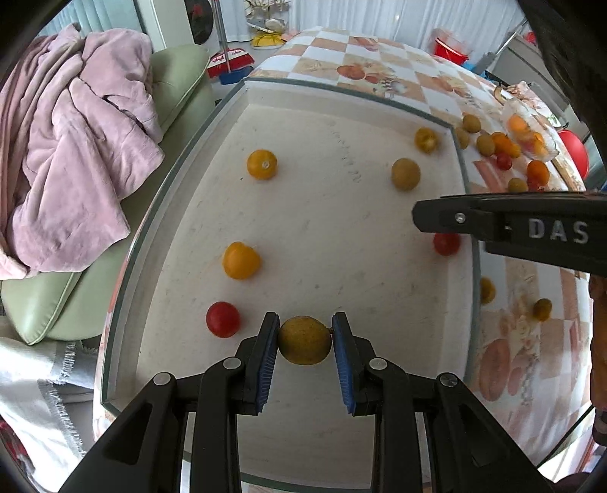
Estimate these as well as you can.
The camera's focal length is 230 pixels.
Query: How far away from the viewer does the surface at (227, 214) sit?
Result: Roughly 0.158 meters
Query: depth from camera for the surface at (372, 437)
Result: Roughly 0.114 meters
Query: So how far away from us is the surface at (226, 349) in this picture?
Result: Roughly 0.129 meters
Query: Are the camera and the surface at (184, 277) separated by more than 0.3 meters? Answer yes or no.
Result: No
